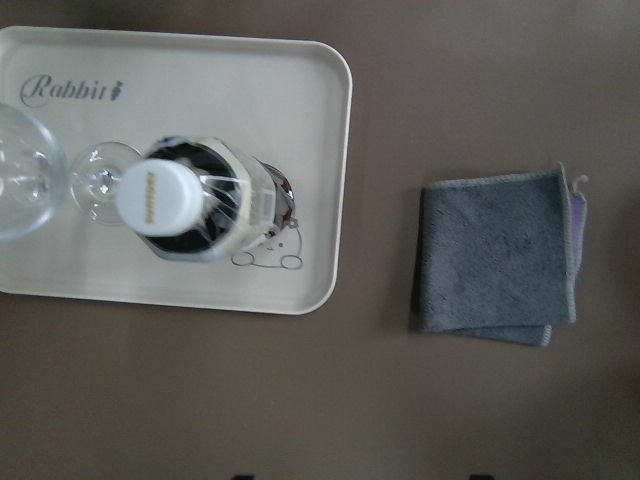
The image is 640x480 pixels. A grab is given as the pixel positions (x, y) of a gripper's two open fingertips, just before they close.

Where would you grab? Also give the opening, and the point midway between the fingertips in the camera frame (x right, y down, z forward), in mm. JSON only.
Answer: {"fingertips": [[195, 303], [205, 108]], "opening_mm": 89, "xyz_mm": [-55, -14, 210]}

